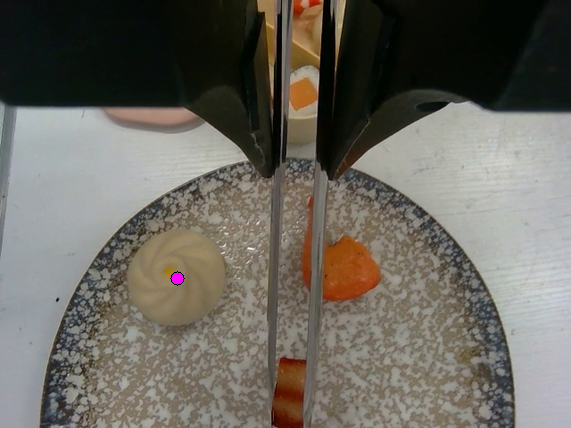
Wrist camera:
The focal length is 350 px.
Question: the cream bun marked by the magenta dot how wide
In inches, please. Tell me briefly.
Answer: It's about 2.4 inches across.

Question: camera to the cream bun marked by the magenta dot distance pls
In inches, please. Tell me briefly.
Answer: 7.9 inches, roughly.

